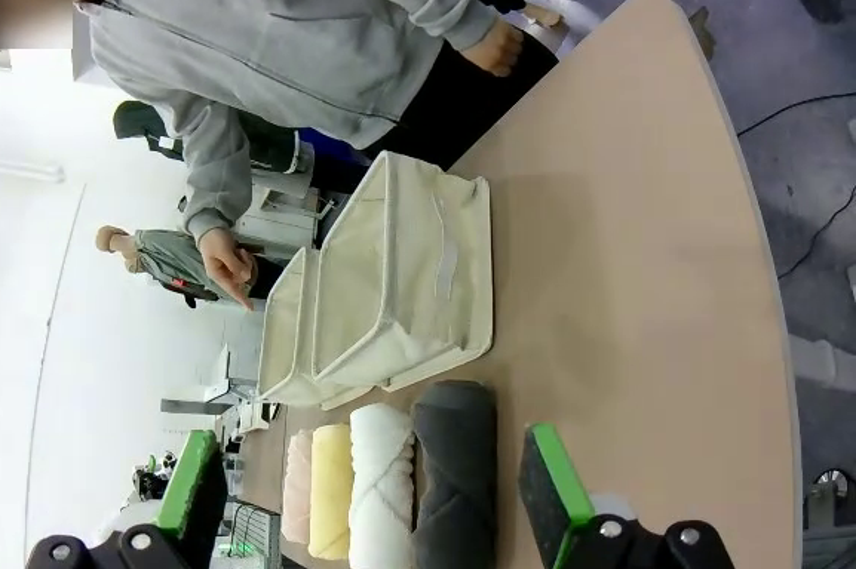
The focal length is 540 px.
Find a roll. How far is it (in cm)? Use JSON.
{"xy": [383, 437], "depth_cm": 64.1}
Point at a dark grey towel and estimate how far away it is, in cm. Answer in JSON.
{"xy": [456, 415], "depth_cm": 50.8}
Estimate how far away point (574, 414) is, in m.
0.43
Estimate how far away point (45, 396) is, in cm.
452.7
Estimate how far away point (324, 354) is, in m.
0.77
